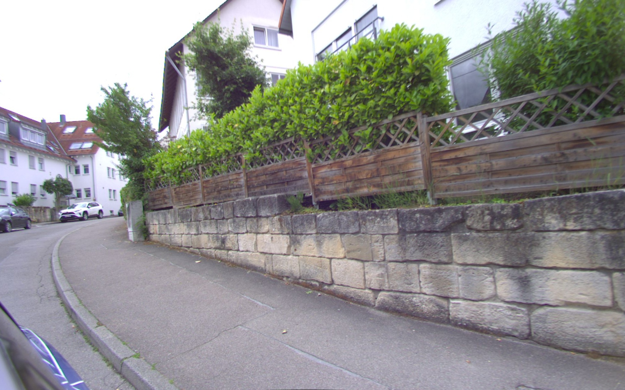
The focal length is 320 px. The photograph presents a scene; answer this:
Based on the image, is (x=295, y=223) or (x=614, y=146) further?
(x=295, y=223)

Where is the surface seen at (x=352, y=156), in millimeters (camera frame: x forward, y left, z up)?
(4307, -598, 488)

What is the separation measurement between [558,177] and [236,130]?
4.99 m

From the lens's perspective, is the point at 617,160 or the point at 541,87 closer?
the point at 617,160

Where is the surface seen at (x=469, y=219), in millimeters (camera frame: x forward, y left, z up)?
(2886, -1442, -223)

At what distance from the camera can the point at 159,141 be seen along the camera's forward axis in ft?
38.4

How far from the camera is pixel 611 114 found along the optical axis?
259cm

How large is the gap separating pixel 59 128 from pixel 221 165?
1880 inches

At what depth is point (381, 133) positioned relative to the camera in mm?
4076

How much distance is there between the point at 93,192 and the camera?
38.2 meters

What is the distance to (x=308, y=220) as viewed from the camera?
4178mm

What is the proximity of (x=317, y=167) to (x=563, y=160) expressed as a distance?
282cm

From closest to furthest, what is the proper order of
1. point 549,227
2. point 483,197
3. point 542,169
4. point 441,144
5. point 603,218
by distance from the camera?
point 603,218, point 549,227, point 542,169, point 483,197, point 441,144

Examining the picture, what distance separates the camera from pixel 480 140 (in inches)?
129

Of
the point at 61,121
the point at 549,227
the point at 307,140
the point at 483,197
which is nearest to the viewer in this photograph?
the point at 549,227

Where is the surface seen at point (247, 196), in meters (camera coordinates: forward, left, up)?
(6.03, 1.12, -0.04)

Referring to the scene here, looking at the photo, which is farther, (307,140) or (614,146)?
(307,140)

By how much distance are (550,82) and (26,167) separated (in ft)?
132

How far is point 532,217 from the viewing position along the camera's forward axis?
2612 mm

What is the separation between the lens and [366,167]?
417cm

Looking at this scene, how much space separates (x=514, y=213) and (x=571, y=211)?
37 cm

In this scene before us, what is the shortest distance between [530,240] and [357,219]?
1584mm

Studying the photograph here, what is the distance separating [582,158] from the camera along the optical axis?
2.80 metres
